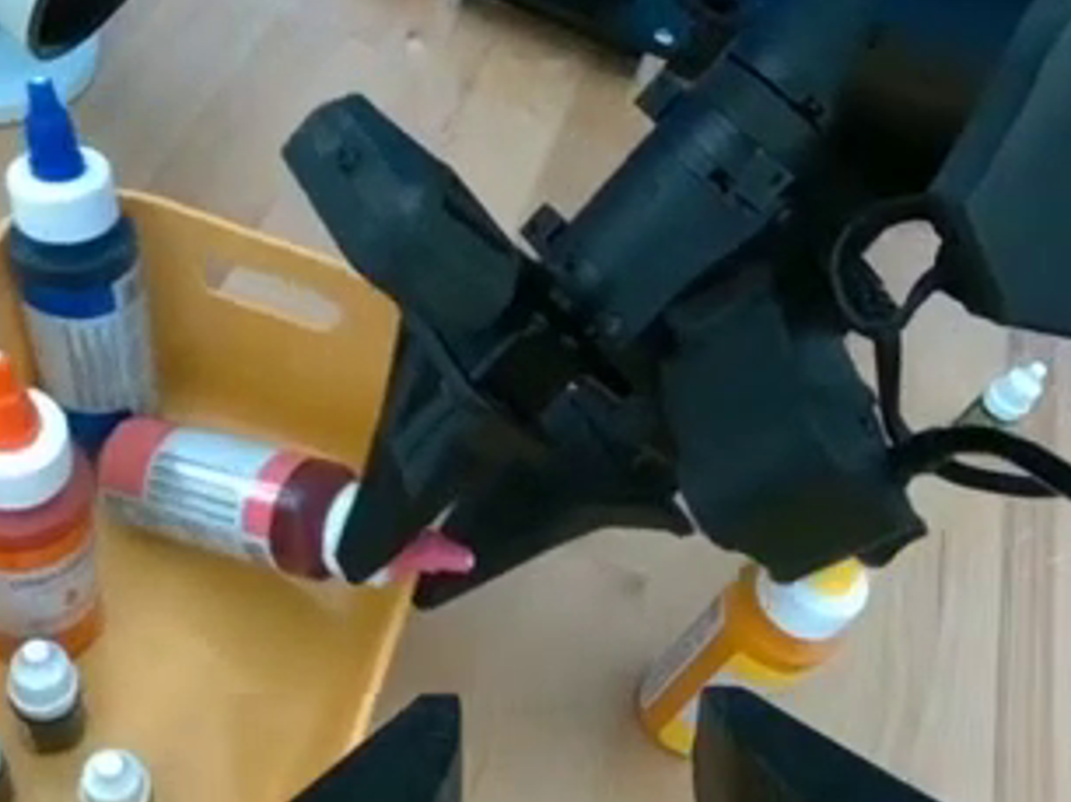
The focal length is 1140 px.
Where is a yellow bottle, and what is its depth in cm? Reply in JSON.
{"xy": [757, 642], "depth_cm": 32.1}
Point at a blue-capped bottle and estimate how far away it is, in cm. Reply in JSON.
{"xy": [75, 243], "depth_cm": 28.9}
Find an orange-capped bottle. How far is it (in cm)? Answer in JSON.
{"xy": [19, 481], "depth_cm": 26.6}
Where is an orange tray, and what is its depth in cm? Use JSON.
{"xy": [236, 663], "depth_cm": 35.0}
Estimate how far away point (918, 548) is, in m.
0.454
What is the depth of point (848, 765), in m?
0.087
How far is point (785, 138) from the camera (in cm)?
22.8
